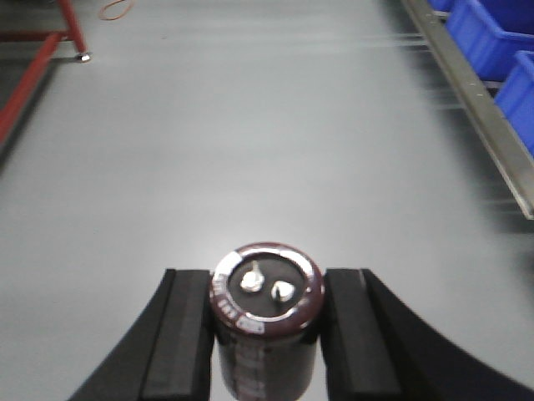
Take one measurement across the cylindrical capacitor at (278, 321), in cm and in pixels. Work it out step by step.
Actual size ≈ 2.4 cm
Edges: (218, 321), (316, 321)
Apparent size = 316 - 218 = 98 px
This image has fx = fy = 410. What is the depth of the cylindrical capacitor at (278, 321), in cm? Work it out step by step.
Depth = focal length × actual size / apparent size = 410 × 2.4 / 98 = 10.0 cm
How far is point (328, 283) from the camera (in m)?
0.109
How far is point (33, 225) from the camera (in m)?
1.348
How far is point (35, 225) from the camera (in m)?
1.346
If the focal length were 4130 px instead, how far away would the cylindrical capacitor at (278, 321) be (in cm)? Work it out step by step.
Depth = focal length × actual size / apparent size = 4130 × 2.4 / 98 = 101.1 cm
